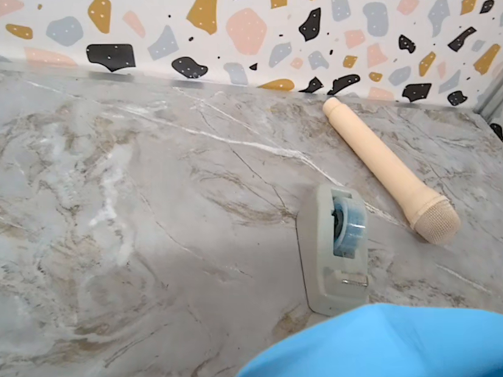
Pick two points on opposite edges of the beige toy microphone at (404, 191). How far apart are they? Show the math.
True span ≈ 21.6 cm
Endpoints: (327, 119), (452, 235)
Span in the image = √((452 - 327)² + (235 - 119)²) = 171 px
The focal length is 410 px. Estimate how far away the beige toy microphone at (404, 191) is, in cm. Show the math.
Distance from the camera = focal length · true span / span in the image = 410 · 21.6 / 171 = 51.8 cm
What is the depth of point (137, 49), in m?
0.52
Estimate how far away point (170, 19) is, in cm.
50.8
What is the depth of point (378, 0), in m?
0.57
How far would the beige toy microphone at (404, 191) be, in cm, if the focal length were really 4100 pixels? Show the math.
Distance from the camera = focal length · true span / span in the image = 4100 · 21.6 / 171 = 517.9 cm
